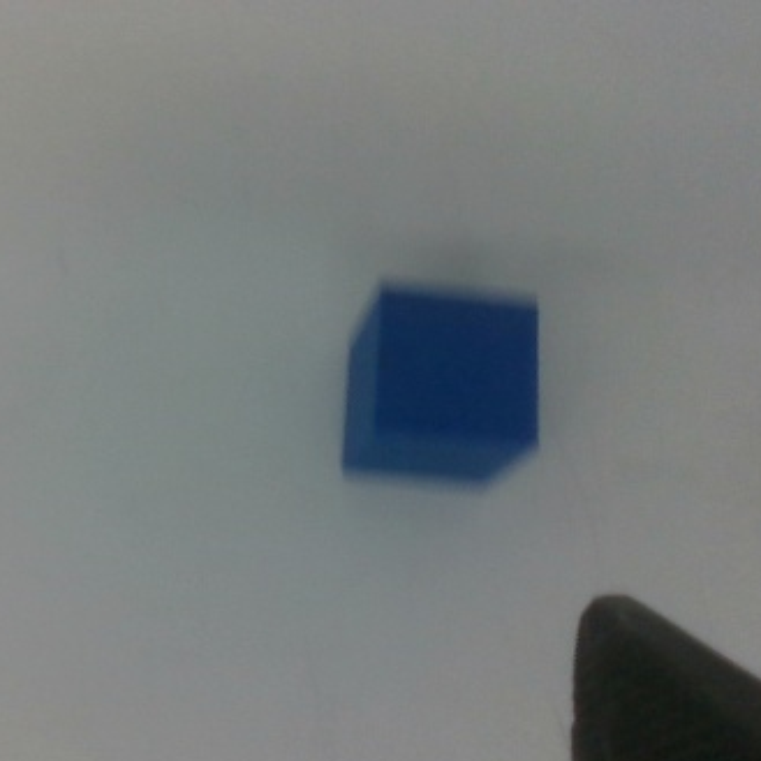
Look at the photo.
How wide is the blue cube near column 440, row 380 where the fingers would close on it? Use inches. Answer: Around 2.4 inches
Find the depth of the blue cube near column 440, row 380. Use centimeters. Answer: Around 30.8 centimeters
